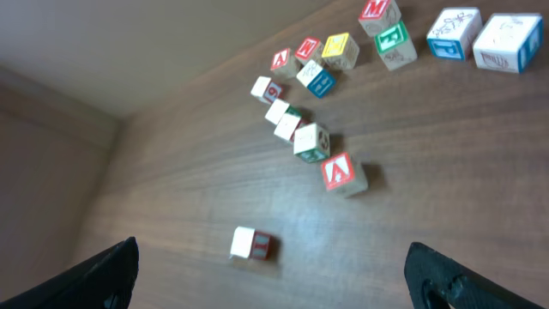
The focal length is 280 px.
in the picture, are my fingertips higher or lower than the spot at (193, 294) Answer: The fingertips are higher in the picture.
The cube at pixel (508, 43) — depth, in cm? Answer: Somewhere near 20.4 centimetres.
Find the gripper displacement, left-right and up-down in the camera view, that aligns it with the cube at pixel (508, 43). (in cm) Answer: Move 17.4 centimetres right and 6.1 centimetres up to align with the cube at pixel (508, 43).
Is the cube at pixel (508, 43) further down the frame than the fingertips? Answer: No.
